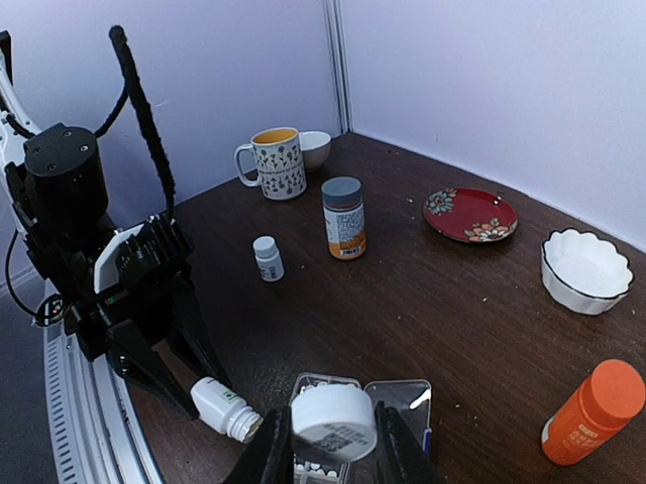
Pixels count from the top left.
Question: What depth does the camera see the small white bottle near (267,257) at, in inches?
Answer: 17.5 inches

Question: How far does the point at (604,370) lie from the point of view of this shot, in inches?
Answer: 7.3 inches

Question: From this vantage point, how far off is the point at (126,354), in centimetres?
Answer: 18.5 centimetres

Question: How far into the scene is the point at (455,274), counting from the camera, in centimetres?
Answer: 43.7 centimetres

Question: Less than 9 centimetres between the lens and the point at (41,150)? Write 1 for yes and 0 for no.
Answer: 0

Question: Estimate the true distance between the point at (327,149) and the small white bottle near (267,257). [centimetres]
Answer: 34.3 centimetres

